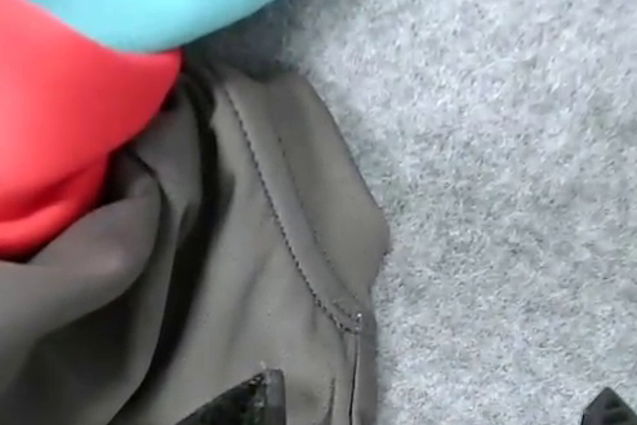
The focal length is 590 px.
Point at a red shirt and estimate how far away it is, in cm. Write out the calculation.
Location: (10, 125)
Edges: (43, 12), (43, 242)
Size in pixels = 242 - 12 = 230 px
Real size ≈ 3.8 cm
Depth = focal length · real size / size in pixels = 590 · 3.8 / 230 = 9.7 cm
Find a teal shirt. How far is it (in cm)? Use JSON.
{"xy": [139, 9], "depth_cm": 9.8}
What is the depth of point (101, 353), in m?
0.119
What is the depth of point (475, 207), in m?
0.152
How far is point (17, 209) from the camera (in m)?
0.103
